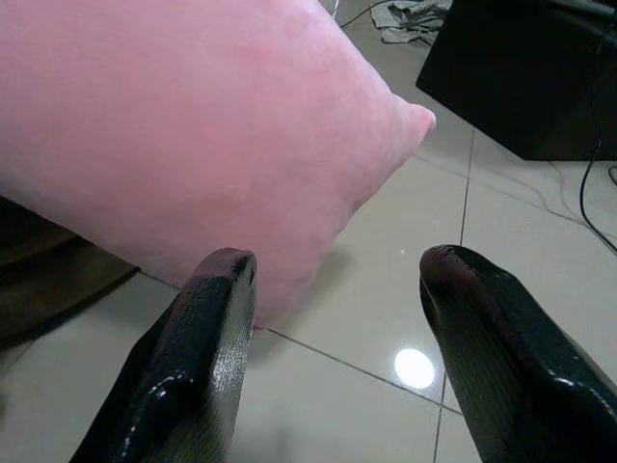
Of the two, the spot at x=510, y=181 and the spot at x=429, y=280, which is closest to the camera?
the spot at x=429, y=280
Find the depth of the spot at x=212, y=134.
8.9 in
what depth is the spot at x=283, y=243 at
11.0 in
Find the depth of the spot at x=288, y=216.
10.7 in
Give me the depth of the spot at x=379, y=324.
25.0 in
What depth does the camera see the spot at x=308, y=337 at?
23.5 in
